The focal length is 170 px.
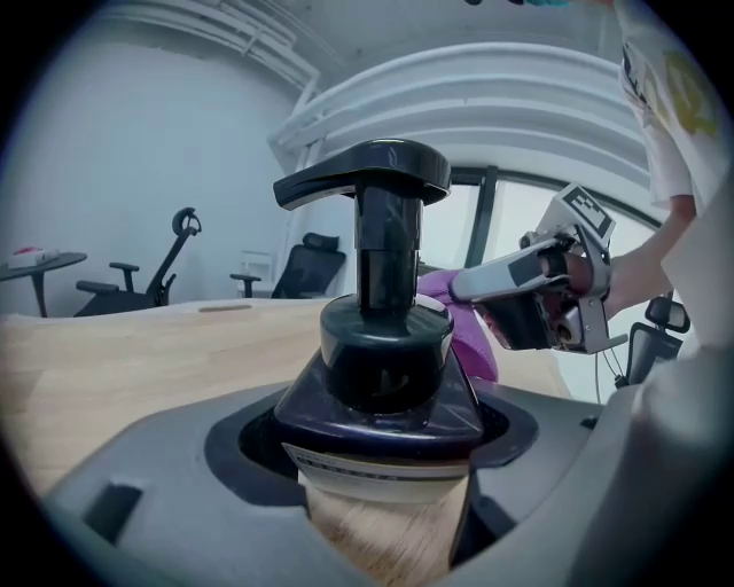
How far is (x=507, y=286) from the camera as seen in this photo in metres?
0.117

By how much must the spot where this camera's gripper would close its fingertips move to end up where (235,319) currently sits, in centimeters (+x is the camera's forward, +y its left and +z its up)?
(16.8, 26.9, 0.6)

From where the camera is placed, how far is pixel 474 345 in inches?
4.69

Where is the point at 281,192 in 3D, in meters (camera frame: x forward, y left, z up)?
(0.081, 0.050, 0.056)

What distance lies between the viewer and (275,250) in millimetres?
1827

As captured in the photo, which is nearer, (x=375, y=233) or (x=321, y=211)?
(x=375, y=233)

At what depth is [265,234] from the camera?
5.479 ft

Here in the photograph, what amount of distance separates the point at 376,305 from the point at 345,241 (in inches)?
56.74

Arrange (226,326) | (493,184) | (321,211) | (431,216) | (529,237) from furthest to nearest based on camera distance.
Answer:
(321,211)
(431,216)
(493,184)
(226,326)
(529,237)

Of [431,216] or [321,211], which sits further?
[321,211]

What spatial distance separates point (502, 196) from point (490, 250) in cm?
42.7

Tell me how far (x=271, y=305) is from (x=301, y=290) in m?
0.946

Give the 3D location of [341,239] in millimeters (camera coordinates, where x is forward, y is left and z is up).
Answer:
(1455, 278, 481)

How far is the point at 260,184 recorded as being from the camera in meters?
1.443

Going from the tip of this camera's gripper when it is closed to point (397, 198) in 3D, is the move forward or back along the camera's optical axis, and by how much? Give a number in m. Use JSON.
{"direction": "back", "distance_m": 0.041}

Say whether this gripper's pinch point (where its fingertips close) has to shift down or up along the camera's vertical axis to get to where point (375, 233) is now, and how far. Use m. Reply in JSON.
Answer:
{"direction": "up", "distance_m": 0.080}

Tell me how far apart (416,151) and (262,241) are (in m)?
2.082

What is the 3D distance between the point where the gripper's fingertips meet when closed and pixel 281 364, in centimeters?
16.5

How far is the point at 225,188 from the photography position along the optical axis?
118.2cm

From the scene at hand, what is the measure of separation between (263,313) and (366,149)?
370 mm

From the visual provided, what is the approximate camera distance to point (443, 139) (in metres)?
0.921

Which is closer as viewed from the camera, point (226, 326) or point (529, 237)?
point (529, 237)

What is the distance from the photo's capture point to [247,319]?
29.1cm

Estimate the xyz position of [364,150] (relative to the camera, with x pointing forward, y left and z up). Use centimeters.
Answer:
(6.5, 0.4, 6.5)

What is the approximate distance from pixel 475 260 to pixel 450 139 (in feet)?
2.874

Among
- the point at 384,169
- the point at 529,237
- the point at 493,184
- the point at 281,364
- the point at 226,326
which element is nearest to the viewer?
the point at 384,169

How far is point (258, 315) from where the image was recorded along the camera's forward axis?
0.321m
